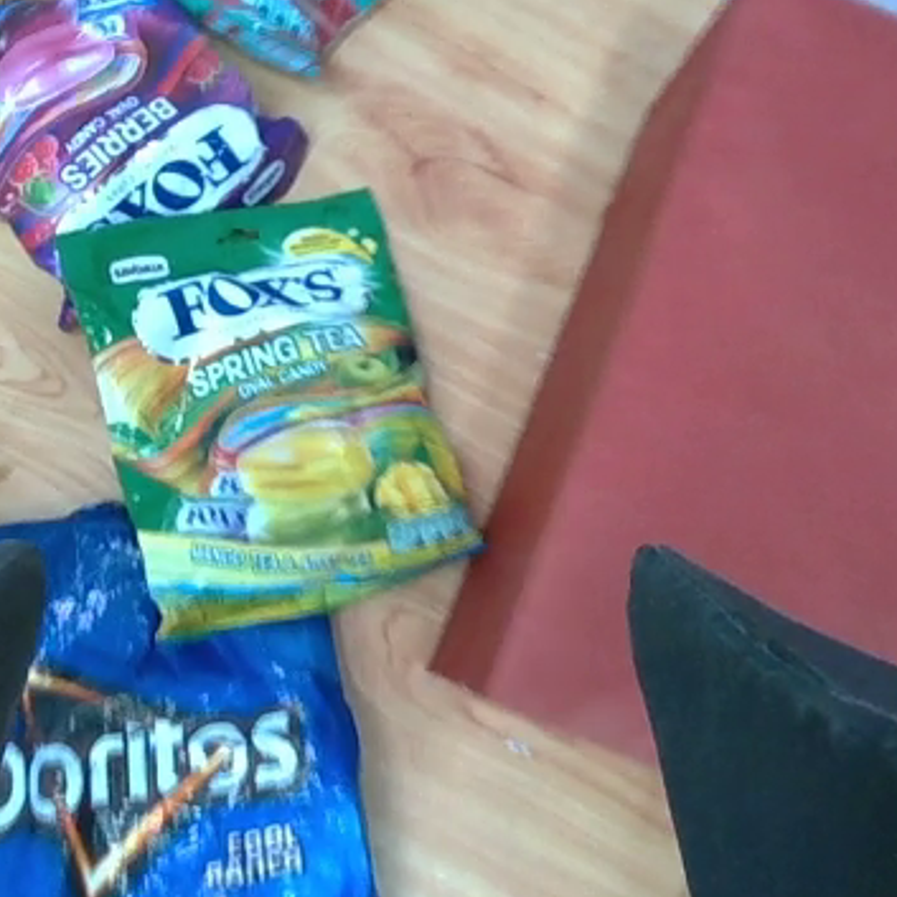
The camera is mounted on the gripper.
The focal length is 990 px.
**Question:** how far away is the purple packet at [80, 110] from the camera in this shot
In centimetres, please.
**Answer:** Approximately 39.1 cm.

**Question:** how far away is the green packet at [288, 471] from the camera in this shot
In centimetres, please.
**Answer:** Approximately 37.0 cm.

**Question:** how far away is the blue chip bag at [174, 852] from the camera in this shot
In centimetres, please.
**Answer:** Approximately 35.9 cm.

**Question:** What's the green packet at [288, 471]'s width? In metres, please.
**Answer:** Close to 0.124 m.

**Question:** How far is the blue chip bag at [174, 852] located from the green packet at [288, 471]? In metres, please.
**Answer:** Approximately 0.145 m.

